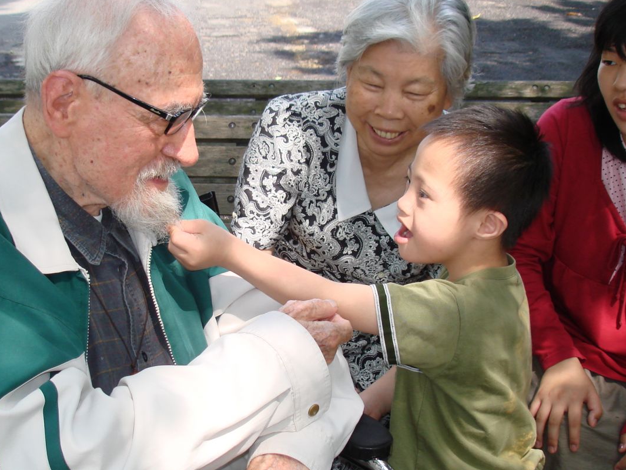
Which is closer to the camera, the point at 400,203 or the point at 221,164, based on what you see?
the point at 400,203

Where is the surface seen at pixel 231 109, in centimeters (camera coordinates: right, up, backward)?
(-34, 52, -348)

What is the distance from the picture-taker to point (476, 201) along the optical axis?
1.99 meters

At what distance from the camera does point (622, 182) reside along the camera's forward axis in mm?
2583

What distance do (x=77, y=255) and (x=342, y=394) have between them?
72 cm

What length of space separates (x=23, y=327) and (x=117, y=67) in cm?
61

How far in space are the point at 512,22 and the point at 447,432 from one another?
9.69m

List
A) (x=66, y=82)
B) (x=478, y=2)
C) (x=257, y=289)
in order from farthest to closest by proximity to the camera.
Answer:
(x=478, y=2) > (x=257, y=289) > (x=66, y=82)

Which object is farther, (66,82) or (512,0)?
(512,0)

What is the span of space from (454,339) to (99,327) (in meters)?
0.82

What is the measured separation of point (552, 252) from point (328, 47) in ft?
23.6

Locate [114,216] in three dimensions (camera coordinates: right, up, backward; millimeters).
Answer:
(-492, 47, -2042)

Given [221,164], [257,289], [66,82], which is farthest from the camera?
[221,164]

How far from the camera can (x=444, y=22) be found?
2.50 m

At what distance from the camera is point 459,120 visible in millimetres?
2027

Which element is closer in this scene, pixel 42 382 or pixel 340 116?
pixel 42 382

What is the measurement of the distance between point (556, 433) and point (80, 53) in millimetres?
1667

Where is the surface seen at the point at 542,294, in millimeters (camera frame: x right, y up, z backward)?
(706, -184, -2599)

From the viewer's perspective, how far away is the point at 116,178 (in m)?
1.92

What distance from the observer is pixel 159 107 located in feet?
6.16

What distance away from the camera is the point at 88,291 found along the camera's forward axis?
1.84m

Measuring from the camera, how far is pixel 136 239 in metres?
2.06

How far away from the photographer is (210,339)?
2.23 m
